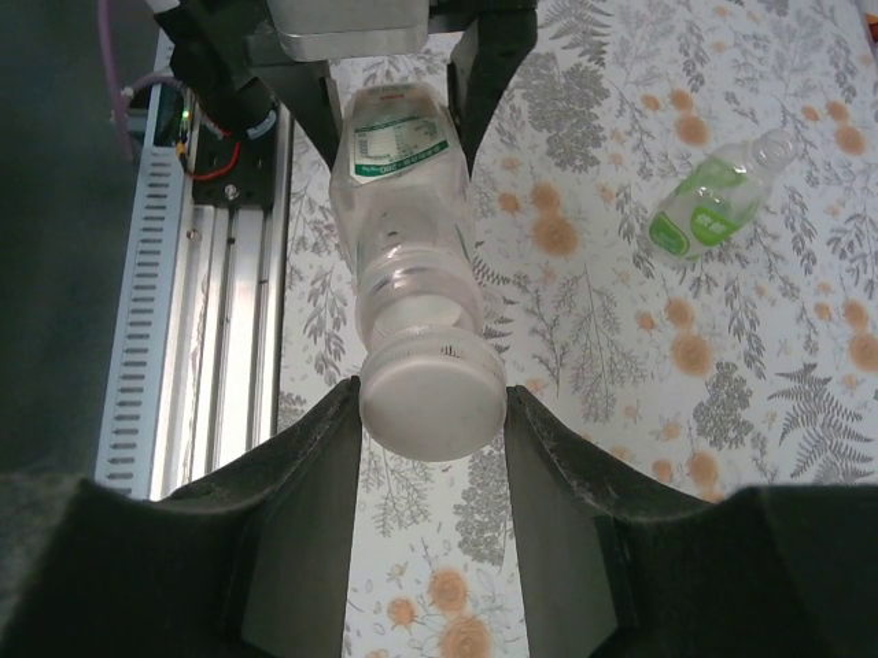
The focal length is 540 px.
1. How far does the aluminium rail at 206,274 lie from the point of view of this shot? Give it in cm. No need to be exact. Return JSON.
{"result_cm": 47}
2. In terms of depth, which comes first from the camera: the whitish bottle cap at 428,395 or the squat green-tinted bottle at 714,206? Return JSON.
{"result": "whitish bottle cap"}
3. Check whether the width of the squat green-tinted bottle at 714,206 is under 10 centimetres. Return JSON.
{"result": true}
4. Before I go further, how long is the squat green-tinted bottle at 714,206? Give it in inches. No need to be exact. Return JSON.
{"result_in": 6}
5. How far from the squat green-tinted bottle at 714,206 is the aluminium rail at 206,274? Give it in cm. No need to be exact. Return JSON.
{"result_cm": 43}
